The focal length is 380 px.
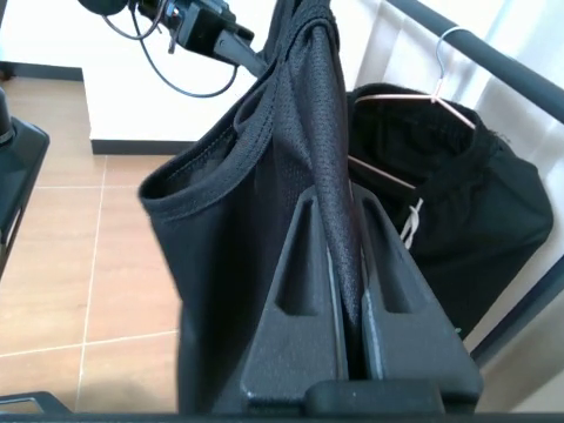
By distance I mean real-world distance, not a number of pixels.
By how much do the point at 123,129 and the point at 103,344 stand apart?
1043 millimetres

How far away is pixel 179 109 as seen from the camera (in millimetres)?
1840

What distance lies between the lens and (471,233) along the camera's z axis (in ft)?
1.645

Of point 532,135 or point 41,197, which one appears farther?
point 41,197

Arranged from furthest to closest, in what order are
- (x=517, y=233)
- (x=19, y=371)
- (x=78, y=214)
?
(x=78, y=214), (x=19, y=371), (x=517, y=233)

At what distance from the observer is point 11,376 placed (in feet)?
3.606

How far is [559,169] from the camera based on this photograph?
49.3cm

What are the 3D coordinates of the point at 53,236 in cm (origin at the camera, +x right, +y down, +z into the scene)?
(-85.4, 9.5, 146.8)

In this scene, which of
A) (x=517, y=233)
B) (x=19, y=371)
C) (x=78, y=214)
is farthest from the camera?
(x=78, y=214)

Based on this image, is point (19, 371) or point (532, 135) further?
point (19, 371)

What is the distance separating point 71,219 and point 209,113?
2.546 feet

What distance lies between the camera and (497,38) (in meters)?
0.560

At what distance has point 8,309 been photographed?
1.239 metres

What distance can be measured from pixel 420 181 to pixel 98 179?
5.132ft

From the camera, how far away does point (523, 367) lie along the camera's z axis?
0.588 metres

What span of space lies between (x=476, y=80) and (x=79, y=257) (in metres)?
1.390

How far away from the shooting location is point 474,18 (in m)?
0.579

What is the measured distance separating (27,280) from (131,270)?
321 millimetres

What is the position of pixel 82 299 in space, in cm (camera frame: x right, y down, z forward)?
(-66.5, 29.4, 130.6)

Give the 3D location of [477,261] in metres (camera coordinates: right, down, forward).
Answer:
(0.284, 0.072, 0.527)

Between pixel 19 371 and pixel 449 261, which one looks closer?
pixel 449 261

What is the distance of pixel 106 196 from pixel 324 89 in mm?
1724

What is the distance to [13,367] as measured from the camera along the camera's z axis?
3.668ft
